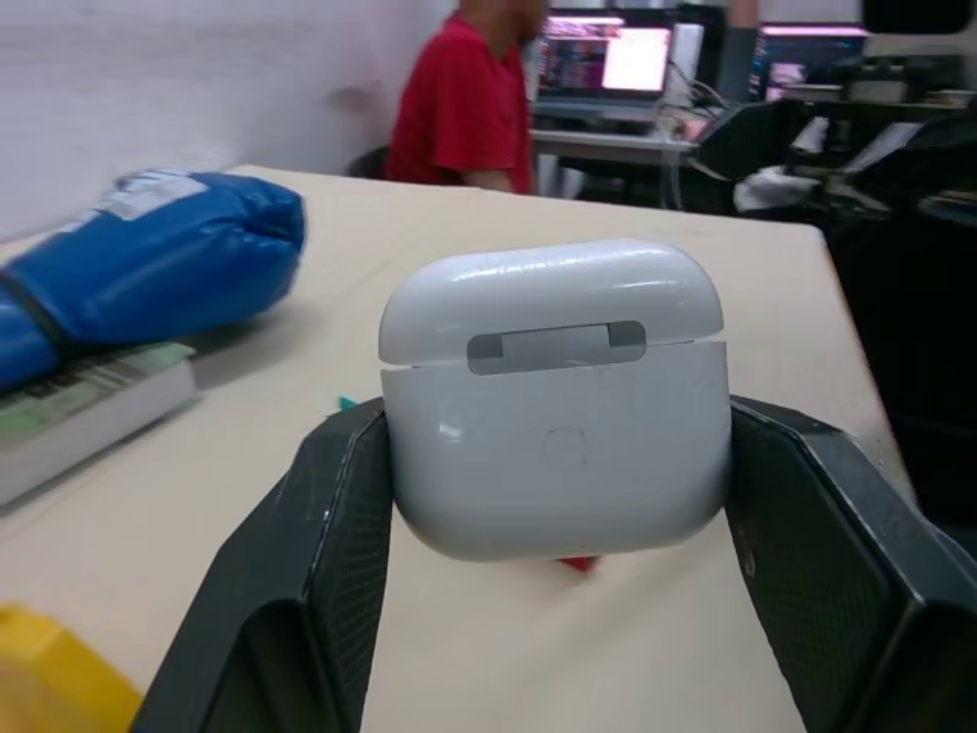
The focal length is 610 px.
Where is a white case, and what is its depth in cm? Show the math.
Position in the image: (582, 446)
Opposite edges: (388, 419), (726, 385)
Span in pixels = √((726 - 388)² + (419 - 385)²) = 340 px
Physical span ≈ 5.0 cm
Distance from the camera = focal length · physical span / span in pixels = 610 · 5.0 / 340 = 9.0 cm
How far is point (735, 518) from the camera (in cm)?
9.0
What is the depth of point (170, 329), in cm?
37.2
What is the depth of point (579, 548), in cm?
8.9
